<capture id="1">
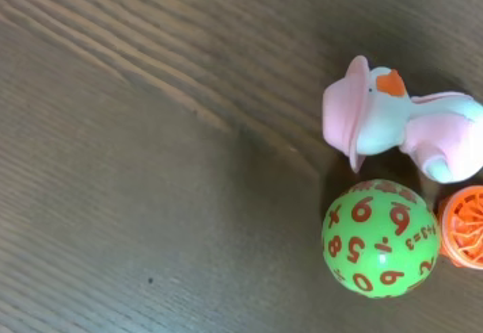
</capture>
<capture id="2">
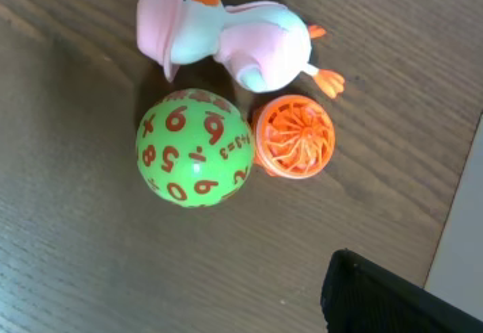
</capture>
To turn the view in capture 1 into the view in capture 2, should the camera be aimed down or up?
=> Down
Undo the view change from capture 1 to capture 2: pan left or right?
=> Left
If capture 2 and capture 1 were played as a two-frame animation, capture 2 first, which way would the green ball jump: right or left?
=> Right
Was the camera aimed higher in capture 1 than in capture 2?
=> Yes
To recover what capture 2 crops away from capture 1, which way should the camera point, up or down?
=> Up
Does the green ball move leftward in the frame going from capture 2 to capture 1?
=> No
